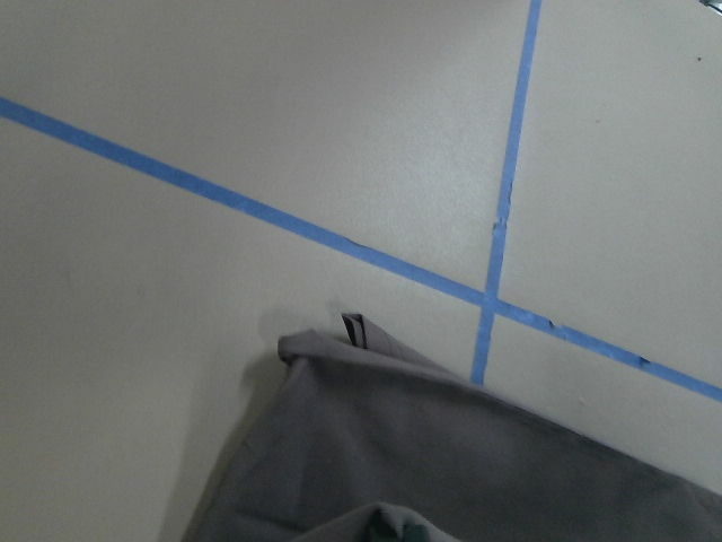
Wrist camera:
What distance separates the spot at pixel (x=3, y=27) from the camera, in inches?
~11.2 inches

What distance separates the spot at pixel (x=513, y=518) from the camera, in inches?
~12.1 inches

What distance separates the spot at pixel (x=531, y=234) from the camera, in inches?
~14.6 inches

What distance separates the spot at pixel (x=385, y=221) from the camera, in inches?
~13.1 inches

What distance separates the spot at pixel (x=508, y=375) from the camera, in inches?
~13.1 inches

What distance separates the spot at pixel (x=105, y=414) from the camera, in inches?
~9.9 inches

